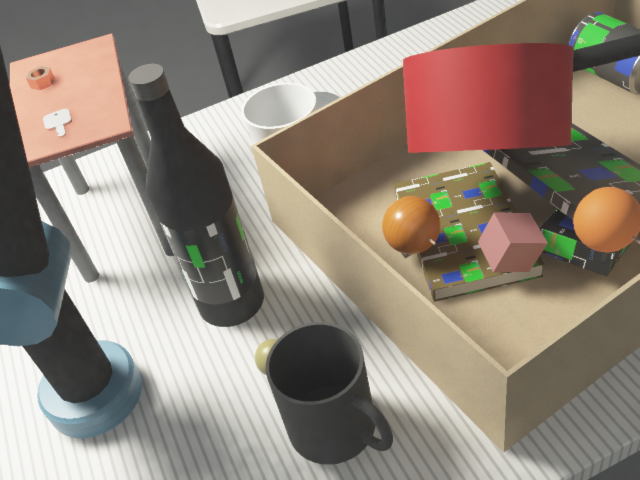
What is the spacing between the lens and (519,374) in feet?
1.93

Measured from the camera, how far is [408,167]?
0.94m

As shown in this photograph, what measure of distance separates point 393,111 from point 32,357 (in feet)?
1.67

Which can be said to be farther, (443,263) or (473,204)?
(473,204)

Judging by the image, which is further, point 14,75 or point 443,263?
point 14,75

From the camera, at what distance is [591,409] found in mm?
678

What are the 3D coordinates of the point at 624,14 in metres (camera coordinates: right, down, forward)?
(0.436, -0.323, 1.065)

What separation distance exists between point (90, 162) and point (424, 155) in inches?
18.66

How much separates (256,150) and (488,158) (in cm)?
30.1

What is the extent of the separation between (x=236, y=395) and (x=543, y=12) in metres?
0.64

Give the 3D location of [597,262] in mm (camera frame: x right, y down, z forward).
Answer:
(279, 23, 747)

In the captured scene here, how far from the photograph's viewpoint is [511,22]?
0.96 m

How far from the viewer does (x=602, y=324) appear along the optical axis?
630mm

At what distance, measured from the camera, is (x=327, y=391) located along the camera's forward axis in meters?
0.73

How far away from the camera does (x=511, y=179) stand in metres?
0.90

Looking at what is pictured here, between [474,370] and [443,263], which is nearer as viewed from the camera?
[474,370]

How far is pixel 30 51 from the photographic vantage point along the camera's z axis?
2707mm
